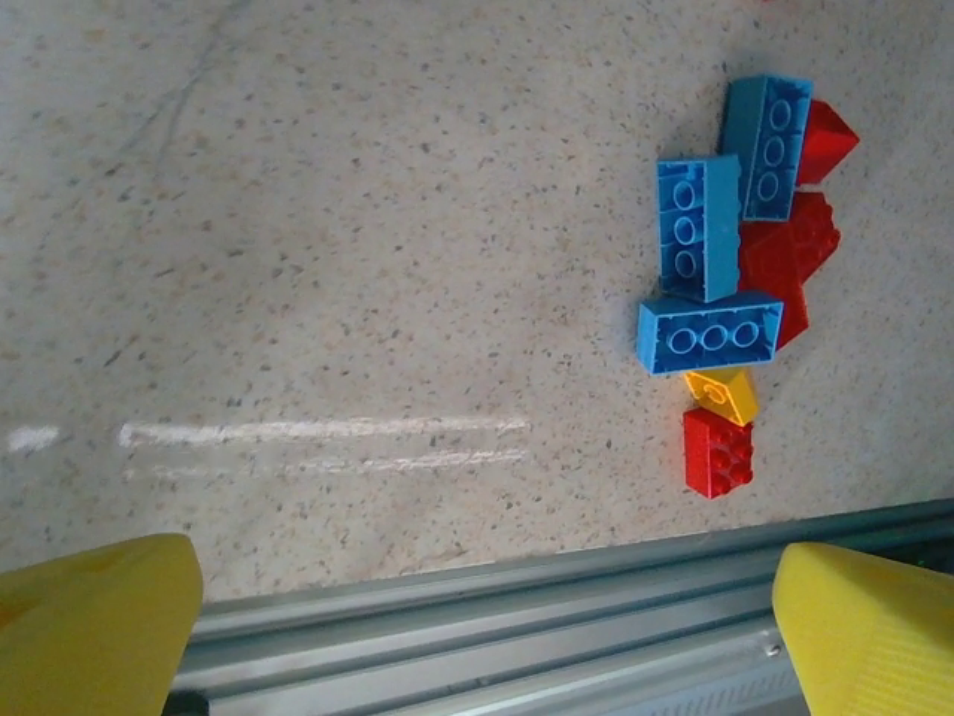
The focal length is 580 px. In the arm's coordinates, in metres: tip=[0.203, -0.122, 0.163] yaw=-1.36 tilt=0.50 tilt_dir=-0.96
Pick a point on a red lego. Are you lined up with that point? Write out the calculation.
Red lego: pixel (717, 443)
Going straight down, the gripper lands at: (308, 346)
Error right in the picture ≈ 0.207 m
Error up in the picture ≈ -0.074 m
Picture right, in the arm's axes = (cos(yaw), sin(yaw)) = (cos(-1.36), sin(-1.36)) = (0.209, -0.978)
Picture up, in the arm's axes = (-sin(yaw), cos(yaw)) = (0.978, 0.209)
Move = error right × picture right + error up × picture up = 0.207 × (0.209, -0.978) + (-0.074) × (0.978, 0.209) = (-0.029, -0.218) m
New position = tip + move = (0.203, -0.122) + (-0.029, -0.218) = (0.174, -0.340) m
Length of the move = √((-0.029)² + (-0.218)²) = 0.220 m
Lined up (within 0.02 m)? 0.220 ≥ 0.02, so no
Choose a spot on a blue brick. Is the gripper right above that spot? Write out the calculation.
Blue brick: pixel (766, 112)
Going straight down, the gripper lands at: (308, 346)
Error right in the picture ≈ 0.209 m
Error up in the picture ≈ 0.093 m
Picture right, in the arm's axes = (cos(yaw), sin(yaw)) = (cos(-1.36), sin(-1.36)) = (0.209, -0.978)
Picture up, in the arm's axes = (-sin(yaw), cos(yaw)) = (0.978, 0.209)
Move = error right × picture right + error up × picture up = 0.209 × (0.209, -0.978) + 0.093 × (0.978, 0.209) = (0.135, -0.185) m
New position = tip + move = (0.203, -0.122) + (0.135, -0.185) = (0.338, -0.307) m
Length of the move = √(0.135² + (-0.185)²) = 0.229 m
Lined up (within 0.02 m)? 0.229 ≥ 0.02, so no
